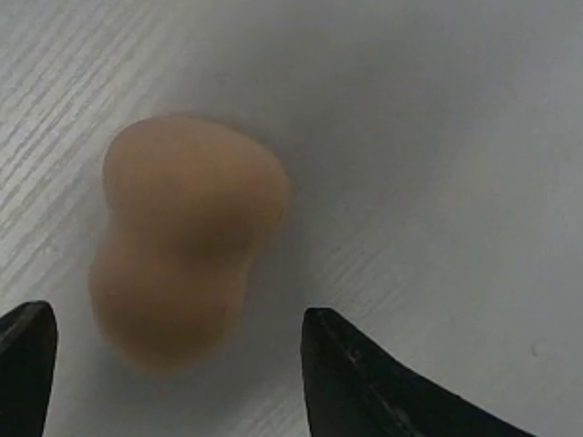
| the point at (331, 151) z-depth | 17 centimeters |
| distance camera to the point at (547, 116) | 18 centimeters |
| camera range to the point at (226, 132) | 15 centimeters |
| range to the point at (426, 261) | 18 centimeters |
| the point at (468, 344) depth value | 19 centimeters |
